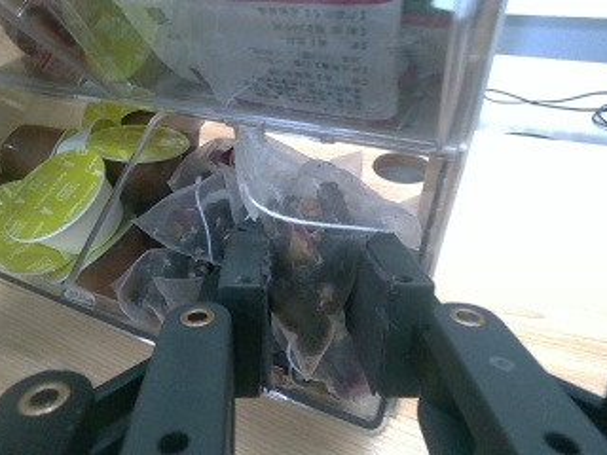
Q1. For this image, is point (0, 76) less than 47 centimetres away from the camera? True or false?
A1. True

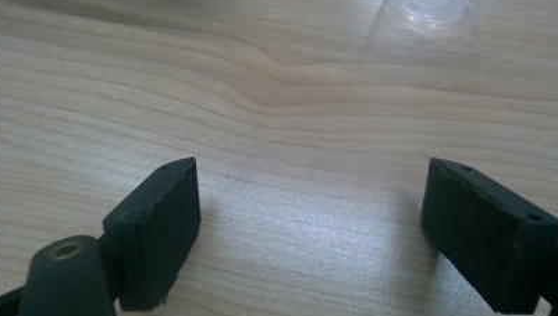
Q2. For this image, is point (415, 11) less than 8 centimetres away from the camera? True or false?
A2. False

